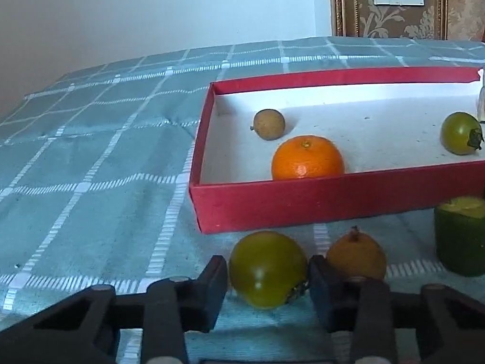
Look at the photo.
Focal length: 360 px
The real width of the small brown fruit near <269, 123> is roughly 3 cm.
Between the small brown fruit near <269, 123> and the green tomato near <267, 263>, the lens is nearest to the green tomato.
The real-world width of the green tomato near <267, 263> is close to 3 cm.
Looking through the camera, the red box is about 19 cm away.
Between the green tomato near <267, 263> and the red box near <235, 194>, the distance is 5 cm.
